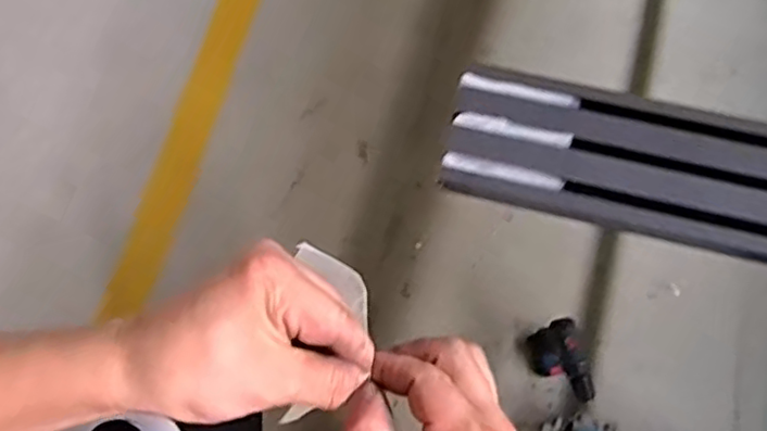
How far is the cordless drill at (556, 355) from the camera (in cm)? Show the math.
Opposite edges: (559, 318), (586, 403)
Real span ≈ 17.8 cm
Span in pixels = √((586 - 559)² + (403 - 318)²) = 89 px
Focal length ≈ 670 px
Distance from the camera = focal length × real span / span in pixels = 670 × 17.8 / 89 = 134.0 cm
